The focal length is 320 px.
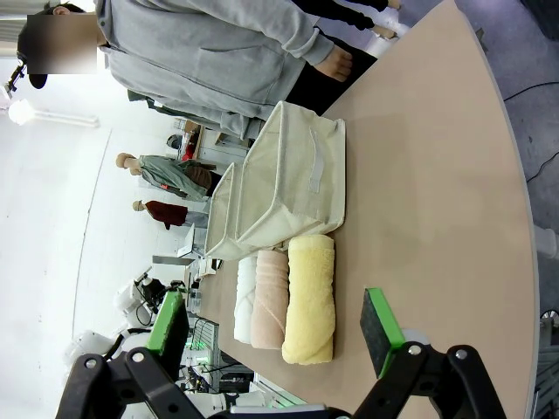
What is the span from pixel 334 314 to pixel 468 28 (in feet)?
1.566

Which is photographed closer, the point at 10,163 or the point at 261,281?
the point at 261,281

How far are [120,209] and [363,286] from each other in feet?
16.507

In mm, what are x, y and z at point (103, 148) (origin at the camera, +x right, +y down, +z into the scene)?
(-3101, -1172, 4907)

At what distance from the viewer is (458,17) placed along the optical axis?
12.99 inches

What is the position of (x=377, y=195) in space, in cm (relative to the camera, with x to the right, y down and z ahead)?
(14.6, -2.9, 46.0)

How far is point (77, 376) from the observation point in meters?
0.076

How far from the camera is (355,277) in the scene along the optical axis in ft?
1.558

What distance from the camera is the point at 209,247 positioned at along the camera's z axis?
100.7 cm

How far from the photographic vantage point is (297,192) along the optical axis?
0.505m

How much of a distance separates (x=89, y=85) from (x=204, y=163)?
2998 millimetres

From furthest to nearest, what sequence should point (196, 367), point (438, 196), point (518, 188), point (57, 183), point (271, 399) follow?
point (57, 183), point (196, 367), point (271, 399), point (438, 196), point (518, 188)

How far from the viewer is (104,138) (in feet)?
16.312

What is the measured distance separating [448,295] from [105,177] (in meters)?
5.484

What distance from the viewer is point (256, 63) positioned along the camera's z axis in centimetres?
63.5

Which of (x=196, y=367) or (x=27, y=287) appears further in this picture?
(x=27, y=287)

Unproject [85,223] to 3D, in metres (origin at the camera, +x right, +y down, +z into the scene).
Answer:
(-3.057, 0.117, 4.340)

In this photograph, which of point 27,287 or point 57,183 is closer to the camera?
point 27,287

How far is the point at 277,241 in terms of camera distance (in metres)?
0.650

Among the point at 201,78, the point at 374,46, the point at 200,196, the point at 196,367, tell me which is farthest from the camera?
the point at 200,196

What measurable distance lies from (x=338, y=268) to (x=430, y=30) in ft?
1.364

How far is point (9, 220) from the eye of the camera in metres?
3.705

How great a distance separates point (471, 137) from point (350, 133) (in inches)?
10.82
